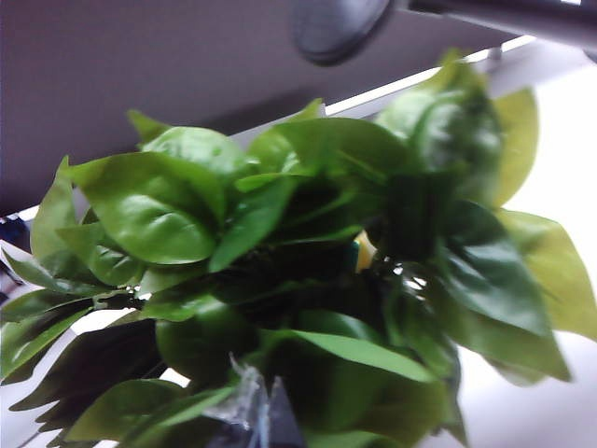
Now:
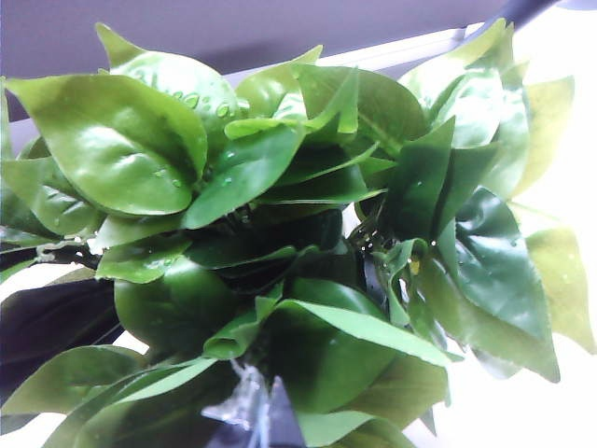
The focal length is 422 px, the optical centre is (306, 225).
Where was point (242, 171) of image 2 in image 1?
[251, 219]
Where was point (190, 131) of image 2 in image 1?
[209, 189]
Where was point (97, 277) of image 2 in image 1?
[141, 319]
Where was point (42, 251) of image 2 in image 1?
[97, 300]
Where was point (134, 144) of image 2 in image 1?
[165, 205]
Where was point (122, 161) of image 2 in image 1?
[156, 220]
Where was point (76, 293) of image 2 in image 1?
[129, 334]
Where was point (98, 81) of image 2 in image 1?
[132, 159]
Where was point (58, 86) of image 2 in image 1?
[100, 167]
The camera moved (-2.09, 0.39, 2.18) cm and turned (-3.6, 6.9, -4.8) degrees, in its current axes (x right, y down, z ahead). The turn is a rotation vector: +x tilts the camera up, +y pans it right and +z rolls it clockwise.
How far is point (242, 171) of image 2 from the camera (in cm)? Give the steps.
Same point in image 1: (251, 219)
Lens distortion: small
Corrected for the turn = (251, 219) rotated by (3.6, -6.9, 4.8) degrees = (200, 185)
Parallax in x = 200 - 242 = -42 px
Pixels from centre = 200 - 306 = -106 px
Depth = (focal length * move right - pixels from centre * move ahead) / parallax = (422 * (-2.09) - (-106) * 2.18) / (-42) = (-881.98 - (-231.08)) / (-42) = -650.9 / (-42) = 15.5 cm
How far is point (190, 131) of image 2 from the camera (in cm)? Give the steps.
Same point in image 1: (209, 189)
Lens distortion: small
Corrected for the turn = (209, 189) rotated by (3.6, -6.9, 4.8) degrees = (157, 150)
Parallax in x = 157 - 190 = -33 px
Pixels from centre = 157 - 306 = -149 px
Depth = (focal length * move right - pixels from centre * move ahead) / parallax = (422 * (-2.09) - (-149) * 2.18) / (-33) = (-881.98 - (-324.82)) / (-33) = -557.16 / (-33) = 16.9 cm
